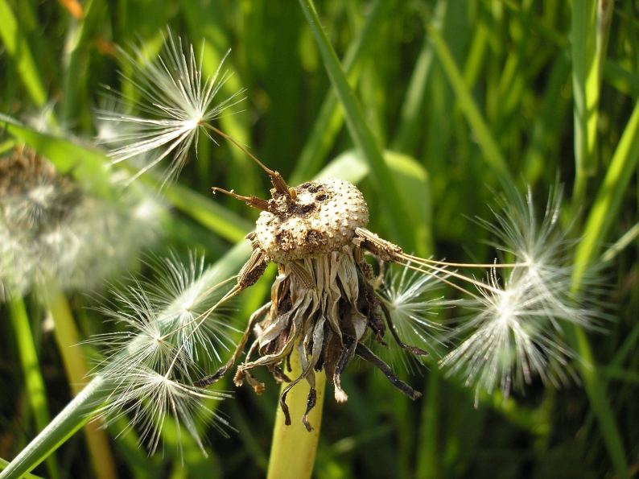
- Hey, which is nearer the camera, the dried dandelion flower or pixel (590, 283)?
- the dried dandelion flower
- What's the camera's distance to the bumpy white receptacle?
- 9.6 cm
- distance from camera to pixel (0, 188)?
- 13.7 cm
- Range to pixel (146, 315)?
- 11.2 cm
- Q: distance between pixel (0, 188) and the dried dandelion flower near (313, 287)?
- 5.7 cm
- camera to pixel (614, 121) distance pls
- 14.8 cm
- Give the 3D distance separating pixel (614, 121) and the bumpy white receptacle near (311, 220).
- 6.8 cm
